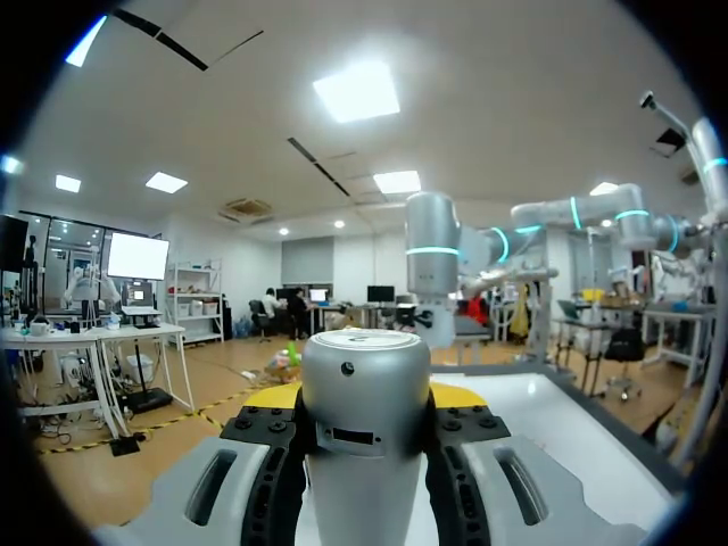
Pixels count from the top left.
Is the surface at [338, 129] more distant from the camera than 20 ft? (Y/N)

N

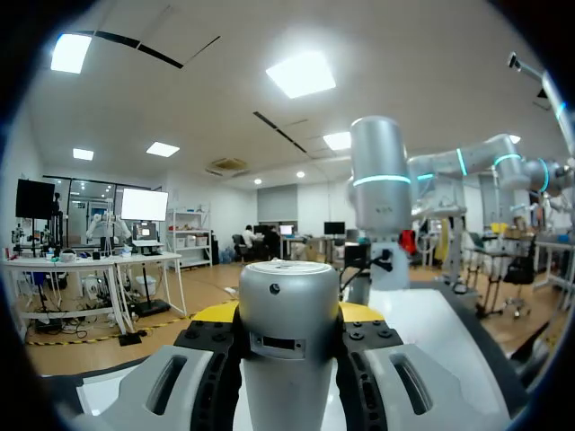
Is the surface at [244, 91] more distant from the camera than 10 ft? (Y/N)

N

